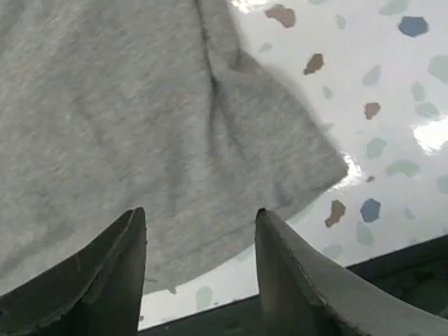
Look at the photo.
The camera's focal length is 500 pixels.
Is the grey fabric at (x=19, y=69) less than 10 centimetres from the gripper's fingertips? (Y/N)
N.

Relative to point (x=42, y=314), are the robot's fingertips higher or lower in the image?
Higher.

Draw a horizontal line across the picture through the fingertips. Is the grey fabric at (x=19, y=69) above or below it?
Above.

